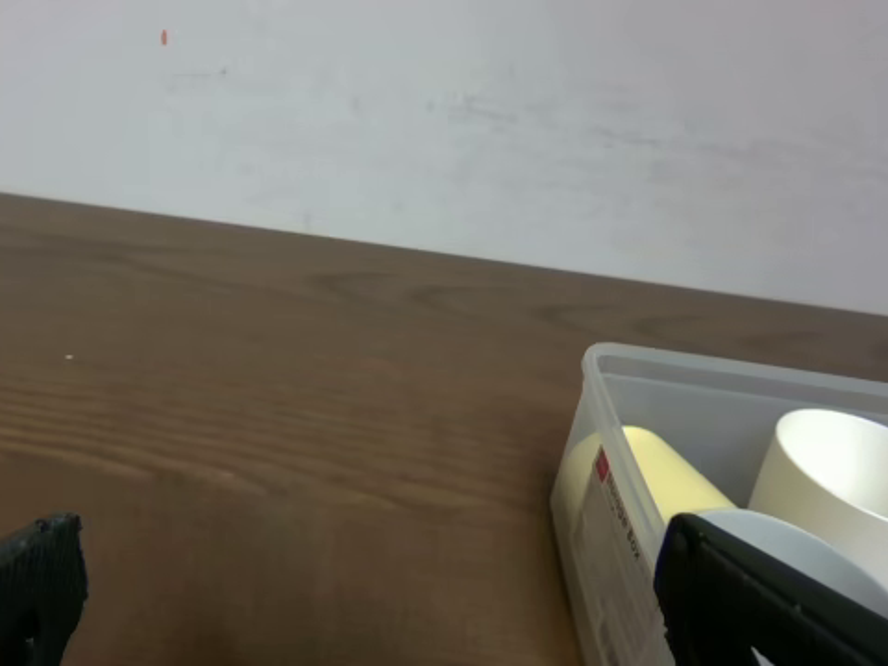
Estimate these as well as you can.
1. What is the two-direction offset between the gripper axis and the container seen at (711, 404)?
right: 0.174 meters; down: 0.091 meters
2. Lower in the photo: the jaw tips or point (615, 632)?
point (615, 632)
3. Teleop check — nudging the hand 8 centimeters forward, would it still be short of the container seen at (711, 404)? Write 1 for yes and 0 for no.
1
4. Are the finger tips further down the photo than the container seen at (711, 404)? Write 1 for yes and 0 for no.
1
